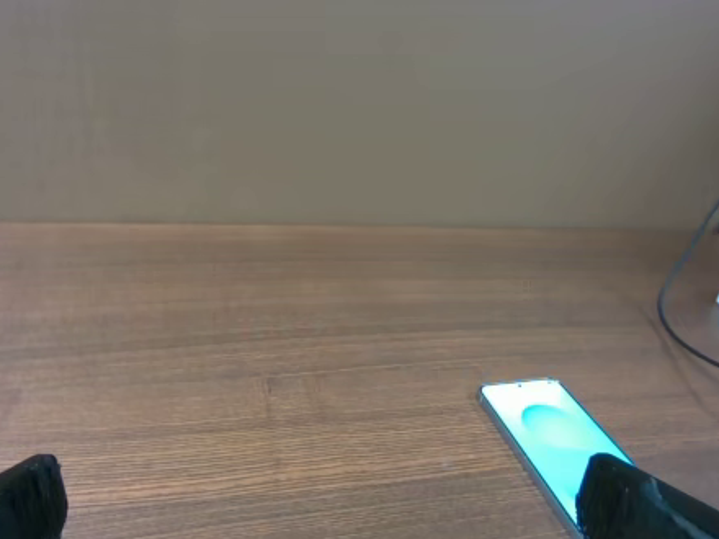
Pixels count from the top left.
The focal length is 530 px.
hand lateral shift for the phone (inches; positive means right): +6.1
